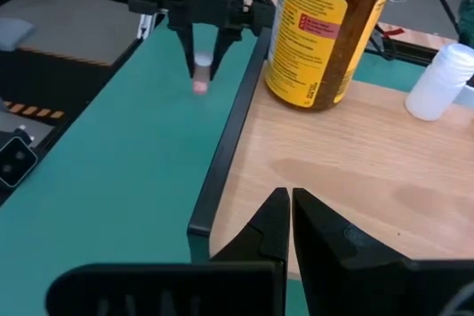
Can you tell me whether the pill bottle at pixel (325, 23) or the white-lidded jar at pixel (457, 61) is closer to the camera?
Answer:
Of the pill bottle at pixel (325, 23) and the white-lidded jar at pixel (457, 61), the lower depth value goes to the pill bottle.
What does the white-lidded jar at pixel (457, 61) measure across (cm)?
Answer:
The physical width of the white-lidded jar at pixel (457, 61) comes out to 3.3 cm.
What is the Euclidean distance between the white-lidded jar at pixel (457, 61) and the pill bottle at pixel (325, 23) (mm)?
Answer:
The Euclidean distance from the white-lidded jar at pixel (457, 61) to the pill bottle at pixel (325, 23) measures 119 mm.
